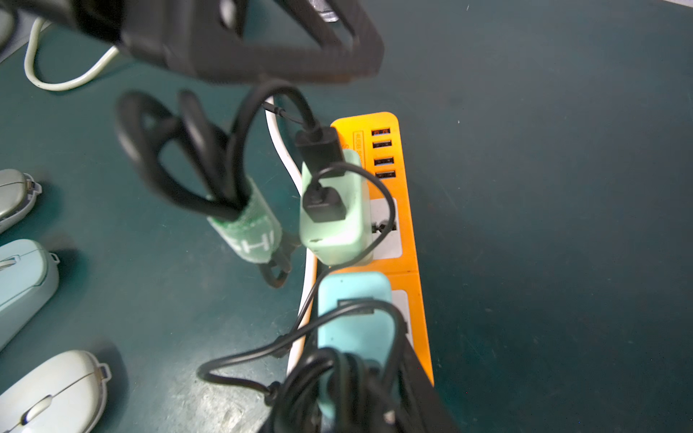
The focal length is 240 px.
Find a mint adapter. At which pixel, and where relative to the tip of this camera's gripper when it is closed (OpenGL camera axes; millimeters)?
(334, 229), offset (-9, 44, -7)

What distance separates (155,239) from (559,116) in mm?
347

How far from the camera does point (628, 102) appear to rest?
0.186 m

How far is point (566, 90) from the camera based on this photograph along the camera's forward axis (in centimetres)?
19.8

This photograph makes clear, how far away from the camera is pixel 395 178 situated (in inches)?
5.47

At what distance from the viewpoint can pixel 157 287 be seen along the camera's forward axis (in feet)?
0.636

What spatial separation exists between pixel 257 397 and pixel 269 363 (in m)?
0.018

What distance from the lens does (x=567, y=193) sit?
168 millimetres

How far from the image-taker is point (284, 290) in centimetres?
17.6

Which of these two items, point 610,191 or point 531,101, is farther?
point 531,101

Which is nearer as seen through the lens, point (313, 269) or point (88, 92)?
point (313, 269)

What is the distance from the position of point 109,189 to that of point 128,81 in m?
0.148

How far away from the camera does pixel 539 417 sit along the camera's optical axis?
129 mm

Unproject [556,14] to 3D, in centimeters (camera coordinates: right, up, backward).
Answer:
(19.1, 17.4, -22.9)

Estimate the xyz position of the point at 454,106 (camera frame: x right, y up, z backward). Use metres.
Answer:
(0.087, 0.084, -0.209)

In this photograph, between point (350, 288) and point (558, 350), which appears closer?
point (350, 288)

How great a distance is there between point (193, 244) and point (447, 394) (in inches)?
8.30

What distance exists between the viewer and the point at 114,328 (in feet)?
0.612

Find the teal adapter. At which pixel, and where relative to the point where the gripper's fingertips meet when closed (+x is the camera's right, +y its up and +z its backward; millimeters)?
[353,318], offset (-1, 17, 13)
